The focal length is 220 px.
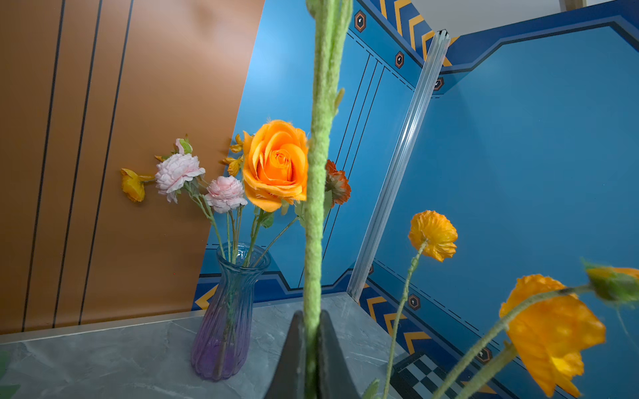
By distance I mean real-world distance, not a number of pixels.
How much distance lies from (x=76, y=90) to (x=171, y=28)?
18.3 cm

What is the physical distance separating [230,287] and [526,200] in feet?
2.341

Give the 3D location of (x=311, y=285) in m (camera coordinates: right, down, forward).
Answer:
(0.000, 0.031, 0.082)

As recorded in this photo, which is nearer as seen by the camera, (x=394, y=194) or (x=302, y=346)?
(x=302, y=346)

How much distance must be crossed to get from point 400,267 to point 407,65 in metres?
0.650

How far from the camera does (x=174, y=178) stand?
0.337 metres

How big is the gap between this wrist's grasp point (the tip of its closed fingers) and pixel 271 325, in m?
0.571

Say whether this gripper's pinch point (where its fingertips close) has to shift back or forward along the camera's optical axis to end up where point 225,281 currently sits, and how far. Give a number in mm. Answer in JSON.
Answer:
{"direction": "forward", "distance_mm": 308}

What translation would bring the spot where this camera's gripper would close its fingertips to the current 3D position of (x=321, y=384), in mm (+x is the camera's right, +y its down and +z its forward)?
(4, -4, -34)

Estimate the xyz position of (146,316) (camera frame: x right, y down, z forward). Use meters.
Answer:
(-0.381, 0.262, 0.520)

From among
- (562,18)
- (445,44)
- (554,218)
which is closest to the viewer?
(554,218)

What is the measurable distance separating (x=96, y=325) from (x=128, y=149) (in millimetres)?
333

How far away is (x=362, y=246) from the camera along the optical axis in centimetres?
89.0

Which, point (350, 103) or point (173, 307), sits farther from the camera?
point (350, 103)

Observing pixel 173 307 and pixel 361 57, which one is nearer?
pixel 173 307

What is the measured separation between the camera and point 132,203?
0.444 meters

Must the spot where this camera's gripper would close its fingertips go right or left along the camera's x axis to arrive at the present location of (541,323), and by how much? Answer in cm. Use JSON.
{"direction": "right", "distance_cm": 14.2}

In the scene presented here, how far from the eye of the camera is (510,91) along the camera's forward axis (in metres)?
0.615

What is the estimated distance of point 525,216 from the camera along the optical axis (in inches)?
21.79

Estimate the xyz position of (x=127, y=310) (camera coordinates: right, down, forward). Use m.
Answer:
(-0.405, 0.239, 0.494)

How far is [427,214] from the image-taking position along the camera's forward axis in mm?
286

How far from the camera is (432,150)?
2.494ft

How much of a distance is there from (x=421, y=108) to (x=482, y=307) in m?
0.606

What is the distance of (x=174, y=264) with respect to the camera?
1.707 ft

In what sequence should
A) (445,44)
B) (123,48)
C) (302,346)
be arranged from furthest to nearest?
1. (445,44)
2. (123,48)
3. (302,346)

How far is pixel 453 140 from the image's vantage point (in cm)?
71.2

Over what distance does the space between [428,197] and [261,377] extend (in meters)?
0.666
